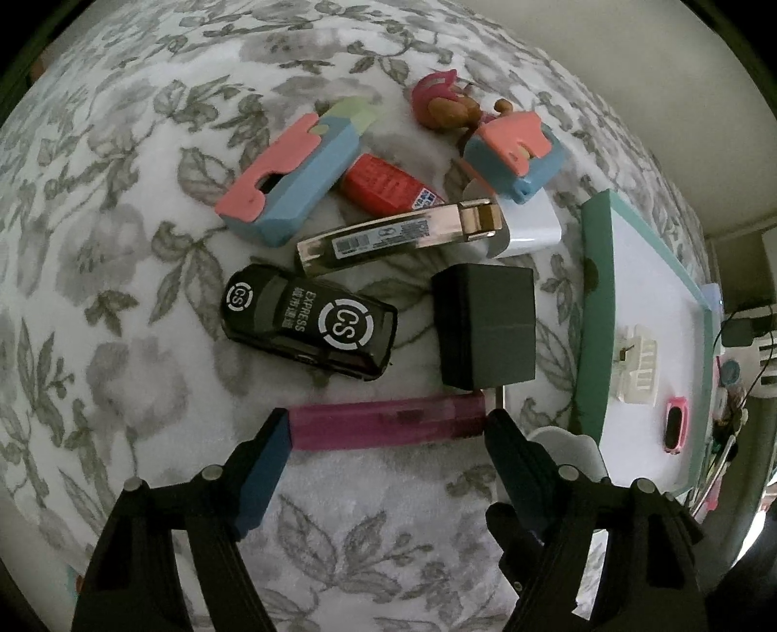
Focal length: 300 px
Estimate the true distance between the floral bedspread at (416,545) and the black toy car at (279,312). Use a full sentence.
The Euclidean distance from the floral bedspread at (416,545) to the black toy car at (279,312) measures 5.1 inches.
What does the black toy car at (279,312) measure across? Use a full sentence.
The physical width of the black toy car at (279,312) comes out to 1.2 inches.
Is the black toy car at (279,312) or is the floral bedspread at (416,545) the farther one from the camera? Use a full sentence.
In this photo, of the black toy car at (279,312) and the floral bedspread at (416,545), the more distant one is the floral bedspread.
